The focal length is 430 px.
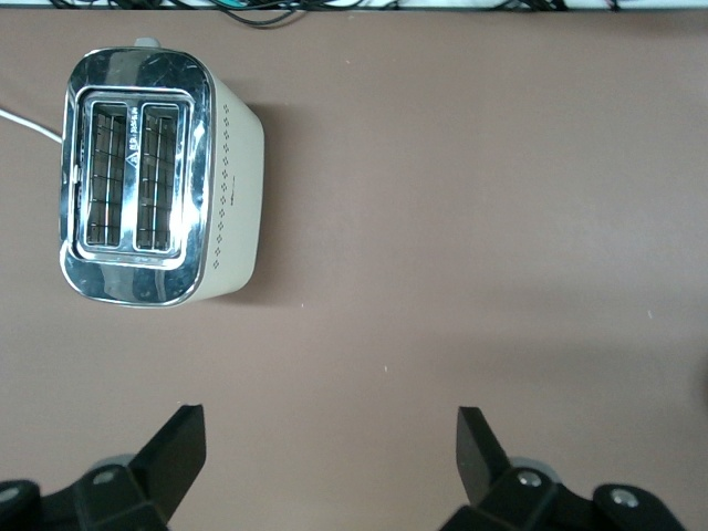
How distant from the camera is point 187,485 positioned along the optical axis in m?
0.14

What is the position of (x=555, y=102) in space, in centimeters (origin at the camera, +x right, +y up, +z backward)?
(25.4, 21.5, -54.4)

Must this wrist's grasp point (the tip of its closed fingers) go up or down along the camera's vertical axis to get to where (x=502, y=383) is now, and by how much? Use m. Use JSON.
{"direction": "down", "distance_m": 0.086}

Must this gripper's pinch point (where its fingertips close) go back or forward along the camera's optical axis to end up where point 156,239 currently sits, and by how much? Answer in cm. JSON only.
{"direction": "forward", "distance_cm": 27.2}

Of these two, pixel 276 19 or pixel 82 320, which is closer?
pixel 276 19

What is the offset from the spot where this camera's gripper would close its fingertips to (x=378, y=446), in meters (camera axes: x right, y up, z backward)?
(0.039, -0.176, -0.414)

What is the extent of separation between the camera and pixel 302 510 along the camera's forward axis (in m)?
0.59

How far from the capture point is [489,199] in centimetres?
55.5

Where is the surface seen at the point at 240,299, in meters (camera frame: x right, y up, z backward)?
(-0.160, -0.040, -0.589)

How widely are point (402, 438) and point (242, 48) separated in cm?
57.1

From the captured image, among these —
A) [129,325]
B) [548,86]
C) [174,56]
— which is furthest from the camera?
[129,325]

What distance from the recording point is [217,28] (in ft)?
1.91

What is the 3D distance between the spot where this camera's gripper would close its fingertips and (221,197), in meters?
0.33

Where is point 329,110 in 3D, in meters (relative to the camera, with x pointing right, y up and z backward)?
(-0.038, 0.214, -0.570)

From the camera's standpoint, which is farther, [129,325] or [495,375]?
[129,325]

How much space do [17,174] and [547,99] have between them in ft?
2.44

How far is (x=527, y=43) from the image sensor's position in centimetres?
54.6

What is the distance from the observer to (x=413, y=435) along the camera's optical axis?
573 mm

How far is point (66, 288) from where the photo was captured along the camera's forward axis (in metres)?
0.61

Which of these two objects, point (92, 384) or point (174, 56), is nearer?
point (174, 56)

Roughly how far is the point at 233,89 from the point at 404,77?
23.1 centimetres

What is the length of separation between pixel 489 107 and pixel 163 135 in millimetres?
394

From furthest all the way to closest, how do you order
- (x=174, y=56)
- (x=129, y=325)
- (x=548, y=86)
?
(x=129, y=325), (x=548, y=86), (x=174, y=56)

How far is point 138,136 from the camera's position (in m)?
0.42

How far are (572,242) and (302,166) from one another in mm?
366

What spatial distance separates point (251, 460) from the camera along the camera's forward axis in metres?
0.59

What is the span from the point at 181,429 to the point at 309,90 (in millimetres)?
527
